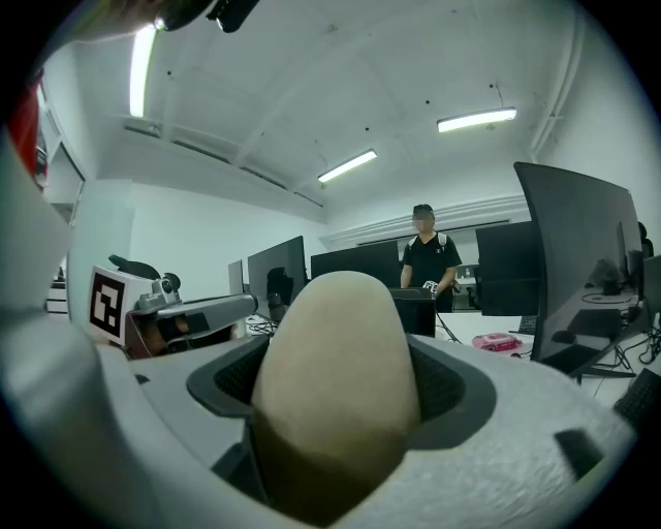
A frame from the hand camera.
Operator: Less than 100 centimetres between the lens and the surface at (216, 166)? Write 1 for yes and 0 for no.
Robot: 0
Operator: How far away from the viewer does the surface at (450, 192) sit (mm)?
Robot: I'd estimate 2511 millimetres.
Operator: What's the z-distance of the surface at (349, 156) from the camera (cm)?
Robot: Somewhere near 287.1 centimetres.
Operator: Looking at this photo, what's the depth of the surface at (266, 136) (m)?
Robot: 2.189 metres from the camera.
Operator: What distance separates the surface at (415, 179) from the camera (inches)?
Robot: Somewhere near 115.2 inches.
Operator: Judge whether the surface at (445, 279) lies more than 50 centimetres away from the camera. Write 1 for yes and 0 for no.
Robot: 1
